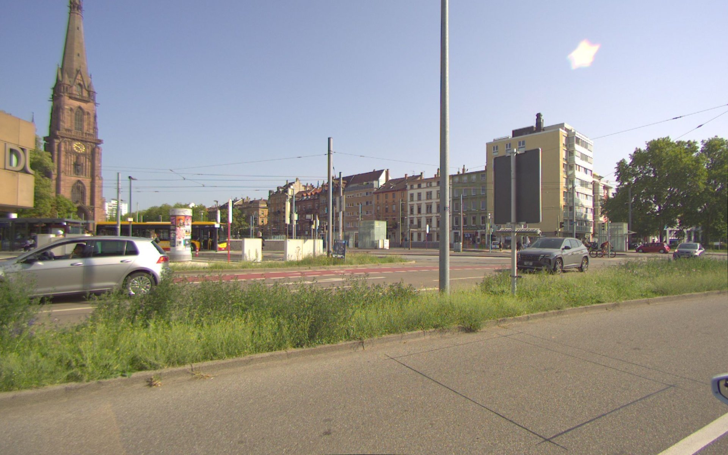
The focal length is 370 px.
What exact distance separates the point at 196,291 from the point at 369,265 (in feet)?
39.6

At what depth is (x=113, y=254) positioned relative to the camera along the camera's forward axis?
878 cm

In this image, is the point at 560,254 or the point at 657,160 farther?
the point at 657,160

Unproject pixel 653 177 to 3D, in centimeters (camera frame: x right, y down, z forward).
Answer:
(5198, -927, 6776)

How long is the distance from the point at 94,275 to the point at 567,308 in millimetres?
10099

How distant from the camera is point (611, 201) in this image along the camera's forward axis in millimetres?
70994

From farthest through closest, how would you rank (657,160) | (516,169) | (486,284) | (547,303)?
1. (657,160)
2. (486,284)
3. (516,169)
4. (547,303)

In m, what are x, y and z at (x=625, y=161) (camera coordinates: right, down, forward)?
(51.01, -13.09, 73.62)

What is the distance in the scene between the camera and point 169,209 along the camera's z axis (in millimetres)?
20017

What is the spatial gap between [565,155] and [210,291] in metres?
84.3

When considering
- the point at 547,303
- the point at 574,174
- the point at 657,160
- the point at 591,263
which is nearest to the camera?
the point at 547,303

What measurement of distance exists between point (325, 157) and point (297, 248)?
20.2 ft

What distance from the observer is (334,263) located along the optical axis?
1773 centimetres

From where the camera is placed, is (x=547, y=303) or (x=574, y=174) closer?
(x=547, y=303)

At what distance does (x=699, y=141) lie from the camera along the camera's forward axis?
2711 inches

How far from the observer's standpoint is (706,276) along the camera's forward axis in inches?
414

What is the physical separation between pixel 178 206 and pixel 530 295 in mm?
18659

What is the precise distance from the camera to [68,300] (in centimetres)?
831

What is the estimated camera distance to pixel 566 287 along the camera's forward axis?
348 inches

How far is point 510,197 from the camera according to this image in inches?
337

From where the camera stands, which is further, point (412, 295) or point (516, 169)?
point (516, 169)

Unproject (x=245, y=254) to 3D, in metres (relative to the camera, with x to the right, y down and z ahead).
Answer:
(-5.64, 1.10, 17.36)

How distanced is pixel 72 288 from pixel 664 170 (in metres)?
82.0
